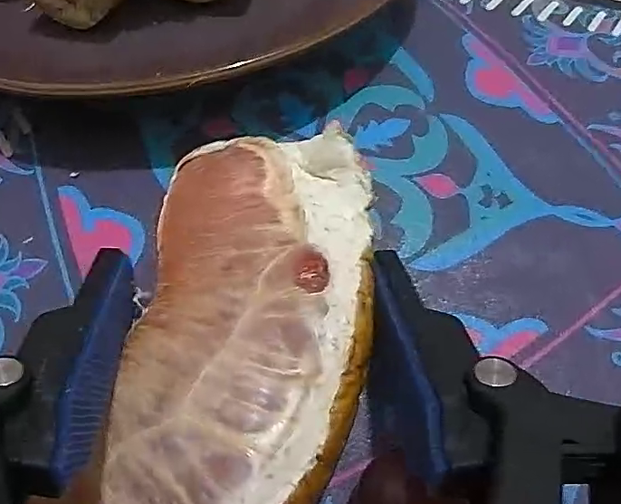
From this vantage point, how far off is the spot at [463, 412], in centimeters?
Looks like 7.9cm.
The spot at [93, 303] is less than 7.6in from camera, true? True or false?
true
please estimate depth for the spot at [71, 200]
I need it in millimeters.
The depth is 137mm.
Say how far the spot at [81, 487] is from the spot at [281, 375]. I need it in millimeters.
About 40mm.
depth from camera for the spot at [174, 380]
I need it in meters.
It's 0.095m away.
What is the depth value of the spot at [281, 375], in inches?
3.8in, roughly.
